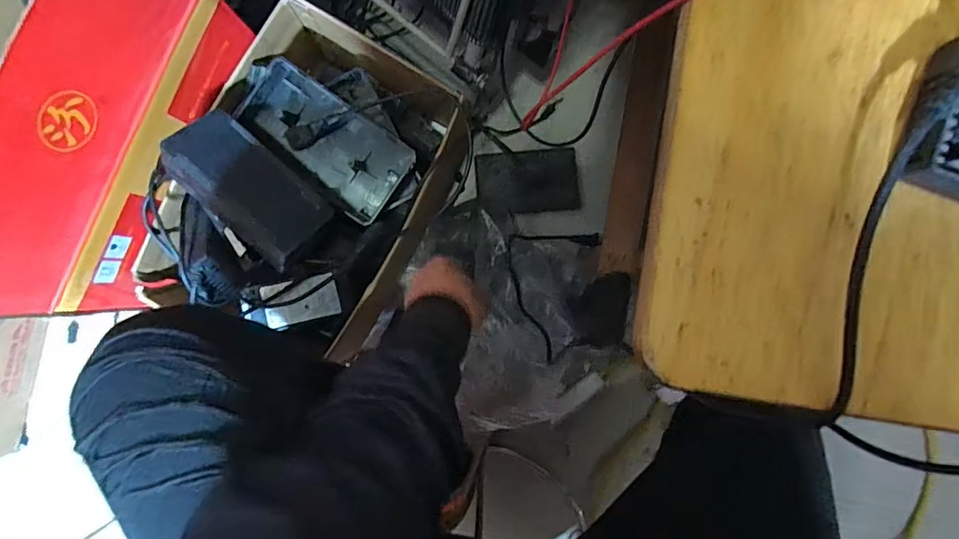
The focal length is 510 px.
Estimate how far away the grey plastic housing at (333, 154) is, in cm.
61.1
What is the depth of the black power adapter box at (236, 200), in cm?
53.8
